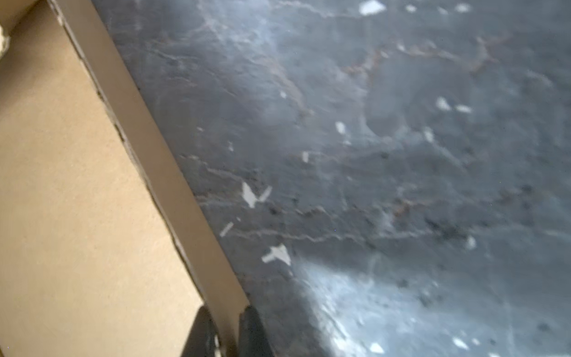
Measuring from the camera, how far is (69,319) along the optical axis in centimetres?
15.1

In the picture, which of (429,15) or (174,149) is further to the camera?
(174,149)

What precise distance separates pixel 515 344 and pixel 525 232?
0.114 feet

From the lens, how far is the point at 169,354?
0.143 m

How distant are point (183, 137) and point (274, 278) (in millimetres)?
65

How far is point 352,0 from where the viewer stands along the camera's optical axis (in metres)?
0.105

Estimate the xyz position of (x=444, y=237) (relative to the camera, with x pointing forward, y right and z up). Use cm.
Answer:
(11.6, 5.1, -1.7)

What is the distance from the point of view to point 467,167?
4.37 inches

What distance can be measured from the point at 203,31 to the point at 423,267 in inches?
4.47

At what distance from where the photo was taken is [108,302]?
0.144 meters

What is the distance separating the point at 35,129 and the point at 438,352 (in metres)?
0.189

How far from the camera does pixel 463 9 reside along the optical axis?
102 mm

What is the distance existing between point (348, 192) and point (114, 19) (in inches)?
4.65

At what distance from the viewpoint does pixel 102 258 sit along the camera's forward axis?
14.0 cm

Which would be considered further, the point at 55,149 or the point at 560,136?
the point at 55,149

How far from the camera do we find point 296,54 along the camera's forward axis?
111 mm

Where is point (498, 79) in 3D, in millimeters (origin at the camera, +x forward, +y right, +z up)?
(105, 63, 29)

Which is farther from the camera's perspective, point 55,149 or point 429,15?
point 55,149

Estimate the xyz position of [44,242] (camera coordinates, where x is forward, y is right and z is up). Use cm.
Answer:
(14.4, -12.4, -3.2)

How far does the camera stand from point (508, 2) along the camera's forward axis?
100mm

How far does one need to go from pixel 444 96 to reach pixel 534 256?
0.053 m
